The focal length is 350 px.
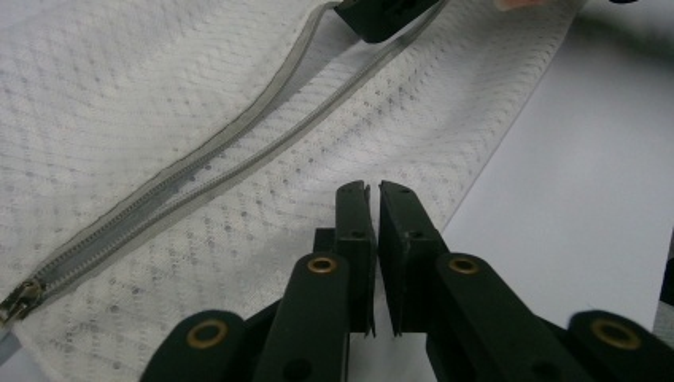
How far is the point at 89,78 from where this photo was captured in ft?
0.473

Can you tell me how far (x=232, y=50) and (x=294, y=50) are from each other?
31 mm

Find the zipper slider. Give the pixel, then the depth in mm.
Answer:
(19,300), 81 mm

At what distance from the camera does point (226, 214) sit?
0.349 feet

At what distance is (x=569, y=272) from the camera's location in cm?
13.4

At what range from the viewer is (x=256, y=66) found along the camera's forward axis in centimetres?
15.9

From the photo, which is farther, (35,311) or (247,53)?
(247,53)

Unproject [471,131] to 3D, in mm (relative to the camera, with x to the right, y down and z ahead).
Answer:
(61, -27, 158)

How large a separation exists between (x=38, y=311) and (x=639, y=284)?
7.75 inches

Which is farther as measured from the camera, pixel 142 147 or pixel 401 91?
pixel 401 91

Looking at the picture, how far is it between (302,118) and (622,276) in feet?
0.471

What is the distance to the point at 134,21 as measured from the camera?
156mm

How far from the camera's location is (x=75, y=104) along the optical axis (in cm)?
14.0

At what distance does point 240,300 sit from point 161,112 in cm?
9.1

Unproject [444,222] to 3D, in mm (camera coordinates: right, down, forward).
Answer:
(39, 11, 125)

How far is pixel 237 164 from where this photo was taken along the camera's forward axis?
12.2 cm

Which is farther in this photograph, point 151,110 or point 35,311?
point 151,110

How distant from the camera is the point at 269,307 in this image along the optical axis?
6.6 centimetres
